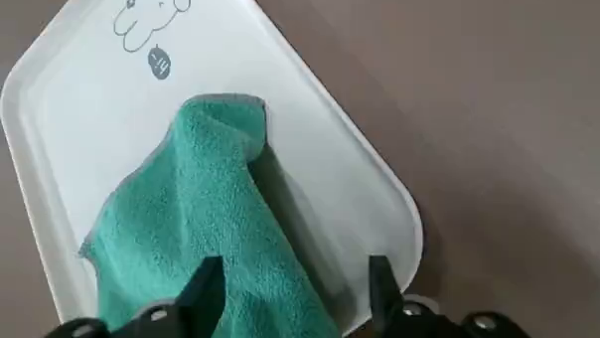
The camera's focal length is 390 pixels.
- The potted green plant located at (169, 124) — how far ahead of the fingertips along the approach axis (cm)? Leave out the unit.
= Not in frame
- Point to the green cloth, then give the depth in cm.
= (215, 231), 16.0 cm
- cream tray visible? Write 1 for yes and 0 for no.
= 1
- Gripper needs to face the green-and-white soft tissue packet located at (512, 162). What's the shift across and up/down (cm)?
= Green-and-white soft tissue packet not found
